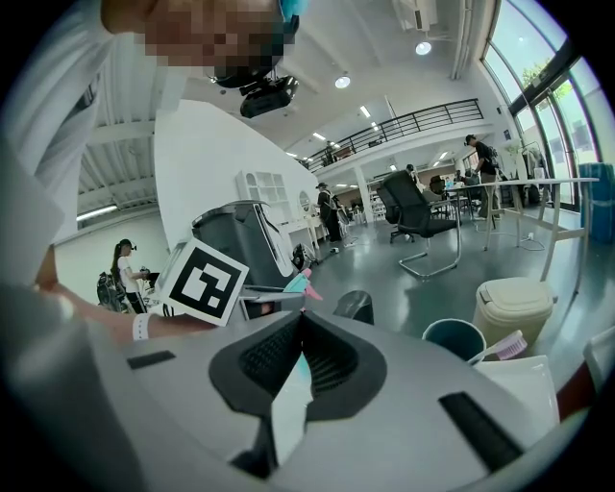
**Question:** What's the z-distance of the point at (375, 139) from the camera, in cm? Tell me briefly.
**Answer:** The point at (375, 139) has a depth from the camera of 474.5 centimeters.

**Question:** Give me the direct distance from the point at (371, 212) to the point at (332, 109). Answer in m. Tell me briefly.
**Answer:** Between the point at (371, 212) and the point at (332, 109), the distance is 4.414 meters.

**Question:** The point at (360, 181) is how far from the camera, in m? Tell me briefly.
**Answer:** Seen from the camera, the point at (360, 181) lies at a depth of 4.872 meters.

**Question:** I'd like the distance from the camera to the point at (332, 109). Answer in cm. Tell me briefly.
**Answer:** The camera is separated from the point at (332, 109) by 447.4 centimeters.

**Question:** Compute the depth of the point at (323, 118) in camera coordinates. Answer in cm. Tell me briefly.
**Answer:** The point at (323, 118) appears at a camera distance of 481.8 centimeters.

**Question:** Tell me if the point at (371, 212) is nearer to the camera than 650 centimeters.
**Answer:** yes

